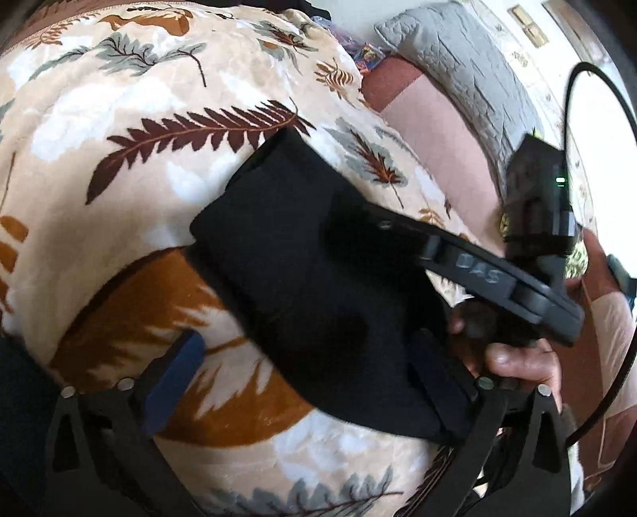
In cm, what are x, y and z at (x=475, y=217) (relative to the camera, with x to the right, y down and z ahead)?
(48.0, -12.1, 56.9)

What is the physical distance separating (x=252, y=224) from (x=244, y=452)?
0.118 metres

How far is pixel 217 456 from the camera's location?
0.292 feet

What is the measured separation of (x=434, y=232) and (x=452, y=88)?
60.4 cm

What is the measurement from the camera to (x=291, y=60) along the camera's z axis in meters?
0.267

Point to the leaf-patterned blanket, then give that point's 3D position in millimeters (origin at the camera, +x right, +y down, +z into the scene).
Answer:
(120,119), at (-110, -83, 95)

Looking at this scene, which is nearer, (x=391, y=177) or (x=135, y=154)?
(x=135, y=154)

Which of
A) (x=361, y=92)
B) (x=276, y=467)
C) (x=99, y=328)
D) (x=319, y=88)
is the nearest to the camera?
(x=99, y=328)

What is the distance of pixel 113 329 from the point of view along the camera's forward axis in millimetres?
82

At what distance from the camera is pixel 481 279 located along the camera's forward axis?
88 mm

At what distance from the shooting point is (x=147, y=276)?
0.100 metres

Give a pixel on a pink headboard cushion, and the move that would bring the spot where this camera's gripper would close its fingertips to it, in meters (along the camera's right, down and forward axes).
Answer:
(430, 119), offset (0.308, -0.383, 0.348)

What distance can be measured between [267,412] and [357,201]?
5.30 inches

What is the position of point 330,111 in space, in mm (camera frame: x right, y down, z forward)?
(34, -211, 299)

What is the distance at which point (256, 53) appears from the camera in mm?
194

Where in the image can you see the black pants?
(303, 275)

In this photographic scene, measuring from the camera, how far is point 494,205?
52.8 centimetres

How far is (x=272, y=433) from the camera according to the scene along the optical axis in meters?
0.108

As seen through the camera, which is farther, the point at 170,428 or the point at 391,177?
the point at 391,177

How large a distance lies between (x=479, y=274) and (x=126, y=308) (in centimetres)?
16.0
